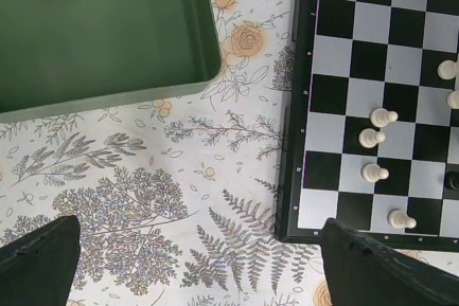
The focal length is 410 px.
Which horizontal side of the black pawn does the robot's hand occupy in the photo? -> left
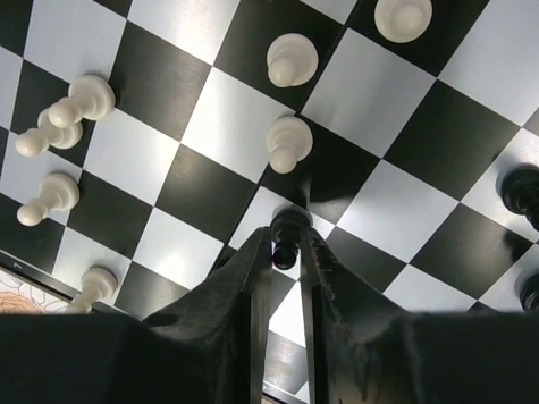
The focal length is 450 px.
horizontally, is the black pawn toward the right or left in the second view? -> right
